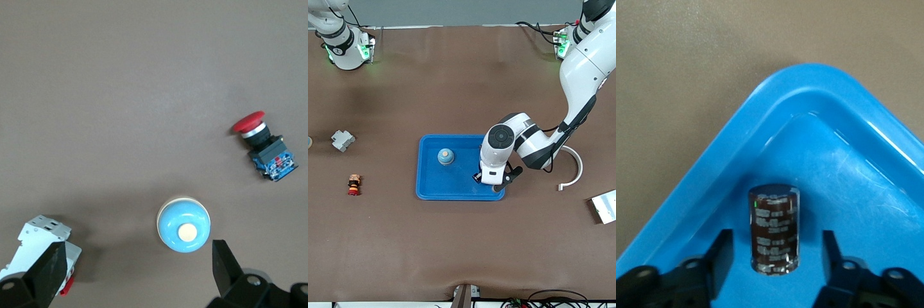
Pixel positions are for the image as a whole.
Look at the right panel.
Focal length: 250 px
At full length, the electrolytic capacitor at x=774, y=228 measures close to 0.053 m.
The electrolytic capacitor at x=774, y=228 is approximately 0.028 m in width.
